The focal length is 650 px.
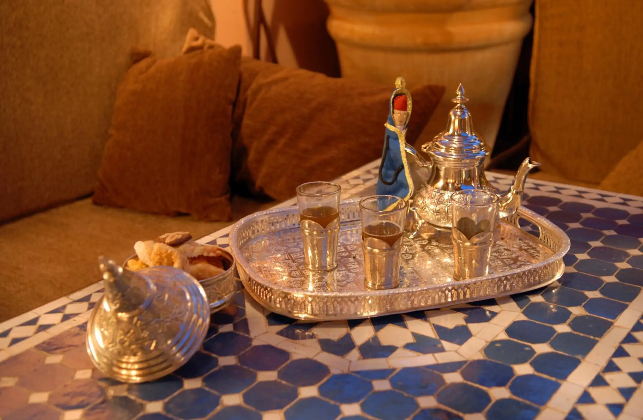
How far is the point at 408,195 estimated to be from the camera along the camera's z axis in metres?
1.08

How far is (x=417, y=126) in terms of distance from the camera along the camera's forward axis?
1804 millimetres

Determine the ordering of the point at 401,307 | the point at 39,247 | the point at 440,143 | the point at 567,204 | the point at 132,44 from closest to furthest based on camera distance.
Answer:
the point at 401,307 < the point at 440,143 < the point at 567,204 < the point at 39,247 < the point at 132,44

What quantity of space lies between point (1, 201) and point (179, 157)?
0.49 meters

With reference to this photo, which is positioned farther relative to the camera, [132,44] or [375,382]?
[132,44]

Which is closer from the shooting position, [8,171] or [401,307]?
[401,307]

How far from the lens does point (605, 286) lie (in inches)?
36.8

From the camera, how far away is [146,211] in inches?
72.6

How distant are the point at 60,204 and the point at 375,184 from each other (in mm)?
1013

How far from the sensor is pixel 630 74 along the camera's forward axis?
2.14m

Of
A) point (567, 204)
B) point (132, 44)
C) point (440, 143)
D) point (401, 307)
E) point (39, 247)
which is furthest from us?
point (132, 44)

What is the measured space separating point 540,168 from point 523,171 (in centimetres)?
156

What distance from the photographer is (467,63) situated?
7.24 feet

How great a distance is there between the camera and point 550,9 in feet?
7.27

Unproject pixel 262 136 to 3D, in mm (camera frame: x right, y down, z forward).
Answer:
(-169, -211, 1845)

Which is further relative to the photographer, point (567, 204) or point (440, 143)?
point (567, 204)

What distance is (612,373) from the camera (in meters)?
0.73

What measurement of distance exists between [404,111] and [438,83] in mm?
1197

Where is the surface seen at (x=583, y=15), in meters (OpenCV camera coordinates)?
(0.87, -0.65, 2.15)

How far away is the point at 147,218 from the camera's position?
5.92 feet

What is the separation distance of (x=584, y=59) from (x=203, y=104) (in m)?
1.32

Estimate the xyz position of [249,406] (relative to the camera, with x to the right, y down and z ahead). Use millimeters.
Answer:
(-78, 211, 697)

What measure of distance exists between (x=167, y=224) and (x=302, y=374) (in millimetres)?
1100
